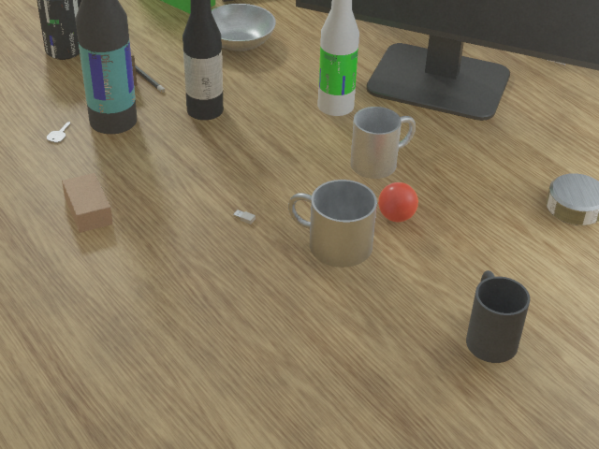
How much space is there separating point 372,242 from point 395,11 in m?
0.466

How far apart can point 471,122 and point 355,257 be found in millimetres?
399

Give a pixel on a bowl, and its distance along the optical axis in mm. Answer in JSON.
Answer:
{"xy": [243, 25], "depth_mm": 1841}

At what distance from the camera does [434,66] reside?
1.725 meters

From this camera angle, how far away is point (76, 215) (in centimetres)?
140.8

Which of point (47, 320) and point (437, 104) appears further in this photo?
point (437, 104)

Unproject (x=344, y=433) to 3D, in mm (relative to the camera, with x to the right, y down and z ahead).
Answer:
(53, 243, 1179)

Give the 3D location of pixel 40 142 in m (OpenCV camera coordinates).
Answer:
(-0.403, -0.127, 1.580)

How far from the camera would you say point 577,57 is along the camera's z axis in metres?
1.610

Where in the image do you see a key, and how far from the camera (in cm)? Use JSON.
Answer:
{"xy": [57, 135], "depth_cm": 159.0}

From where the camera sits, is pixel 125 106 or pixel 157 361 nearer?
pixel 157 361

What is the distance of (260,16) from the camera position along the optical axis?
183.1 cm

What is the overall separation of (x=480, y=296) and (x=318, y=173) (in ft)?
1.237

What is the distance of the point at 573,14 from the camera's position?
156.7cm

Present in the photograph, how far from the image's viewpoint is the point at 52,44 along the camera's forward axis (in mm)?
1733

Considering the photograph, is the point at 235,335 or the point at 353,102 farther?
the point at 353,102

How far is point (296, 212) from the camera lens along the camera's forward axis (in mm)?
1416

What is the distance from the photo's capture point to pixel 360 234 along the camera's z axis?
1356 mm

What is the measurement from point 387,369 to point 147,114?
0.636 metres
